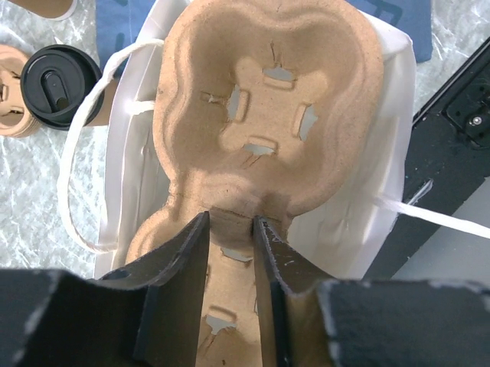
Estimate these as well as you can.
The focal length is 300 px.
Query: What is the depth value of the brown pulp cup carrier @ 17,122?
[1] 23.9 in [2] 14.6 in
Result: [2]
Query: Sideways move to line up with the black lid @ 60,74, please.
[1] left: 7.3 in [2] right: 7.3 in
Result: [1]
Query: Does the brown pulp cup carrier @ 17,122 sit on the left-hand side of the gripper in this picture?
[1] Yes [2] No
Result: [1]
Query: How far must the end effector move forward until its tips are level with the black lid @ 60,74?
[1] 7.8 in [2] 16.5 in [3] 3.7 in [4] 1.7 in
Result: [1]
